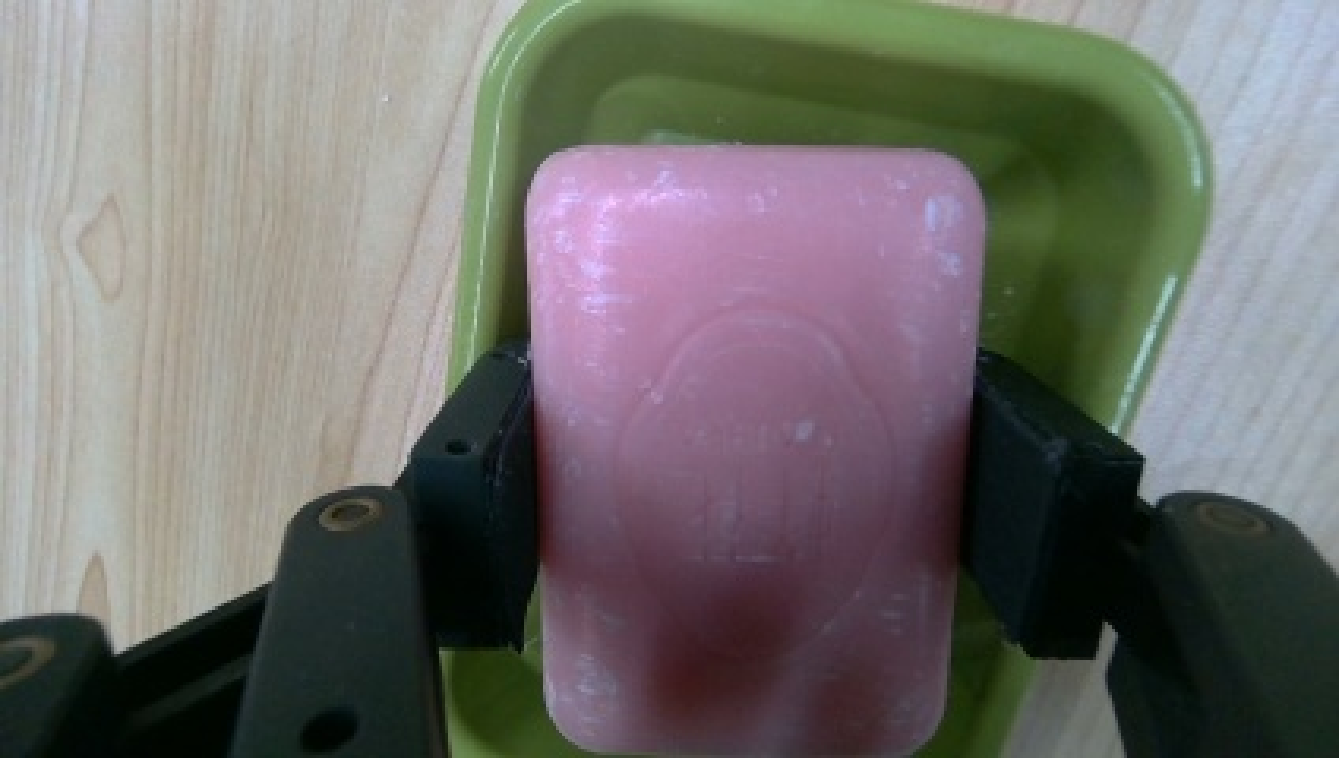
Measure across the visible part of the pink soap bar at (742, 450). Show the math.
Real span ≈ 5.2 cm
Edges: (538, 450), (964, 450)
Span in the image = 964 − 538 = 426 px
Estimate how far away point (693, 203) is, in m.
0.075
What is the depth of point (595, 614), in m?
0.087
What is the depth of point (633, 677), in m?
0.089
